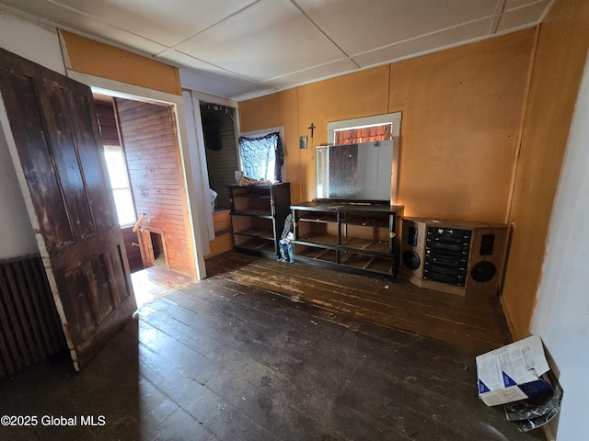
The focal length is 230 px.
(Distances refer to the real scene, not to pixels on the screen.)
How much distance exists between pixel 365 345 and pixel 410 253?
4.45ft

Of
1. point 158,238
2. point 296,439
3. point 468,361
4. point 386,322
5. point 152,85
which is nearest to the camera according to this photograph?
point 296,439

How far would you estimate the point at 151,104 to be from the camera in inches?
116

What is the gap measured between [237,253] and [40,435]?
287 centimetres

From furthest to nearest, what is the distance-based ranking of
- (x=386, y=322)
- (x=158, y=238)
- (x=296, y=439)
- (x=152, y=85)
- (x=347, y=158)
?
(x=158, y=238), (x=347, y=158), (x=152, y=85), (x=386, y=322), (x=296, y=439)

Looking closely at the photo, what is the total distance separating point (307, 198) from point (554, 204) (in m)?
2.71

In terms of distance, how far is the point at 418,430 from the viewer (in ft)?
4.09

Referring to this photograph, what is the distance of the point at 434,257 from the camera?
2553 millimetres

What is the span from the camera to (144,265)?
156 inches

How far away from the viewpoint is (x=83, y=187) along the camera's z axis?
188 centimetres

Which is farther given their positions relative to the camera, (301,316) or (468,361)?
(301,316)

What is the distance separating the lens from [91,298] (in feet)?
6.13

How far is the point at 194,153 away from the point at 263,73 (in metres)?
1.50

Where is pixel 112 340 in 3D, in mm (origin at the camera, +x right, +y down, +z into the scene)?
(-1577, 1042, 2037)

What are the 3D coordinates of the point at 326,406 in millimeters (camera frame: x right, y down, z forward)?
(188, 1103, 1390)

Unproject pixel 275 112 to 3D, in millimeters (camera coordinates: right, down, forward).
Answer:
(-301, -1727, 3750)

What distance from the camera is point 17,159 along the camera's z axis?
1416 mm

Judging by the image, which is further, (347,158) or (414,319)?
(347,158)

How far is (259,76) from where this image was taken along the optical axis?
10.1 feet

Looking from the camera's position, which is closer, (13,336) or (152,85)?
(13,336)

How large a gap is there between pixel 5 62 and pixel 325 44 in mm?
2343

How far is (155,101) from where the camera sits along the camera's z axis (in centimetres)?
256

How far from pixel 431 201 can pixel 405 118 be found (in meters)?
1.06
